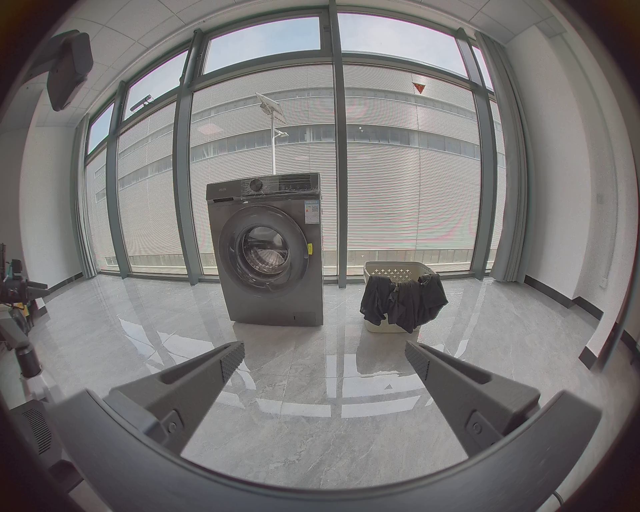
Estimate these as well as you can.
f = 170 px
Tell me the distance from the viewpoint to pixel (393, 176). Around 1.29 m
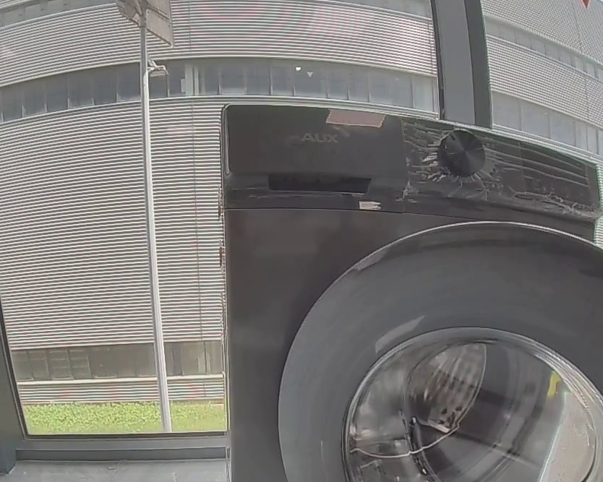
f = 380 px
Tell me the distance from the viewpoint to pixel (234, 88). Around 1.07 m
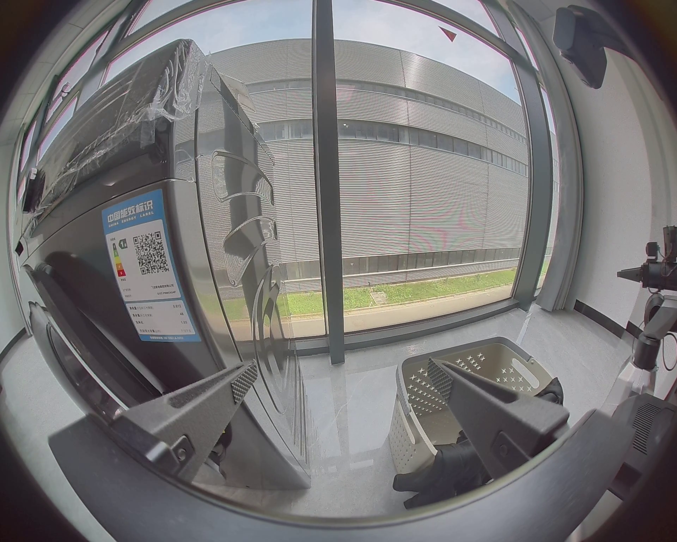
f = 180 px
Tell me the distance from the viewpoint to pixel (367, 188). Around 0.71 m
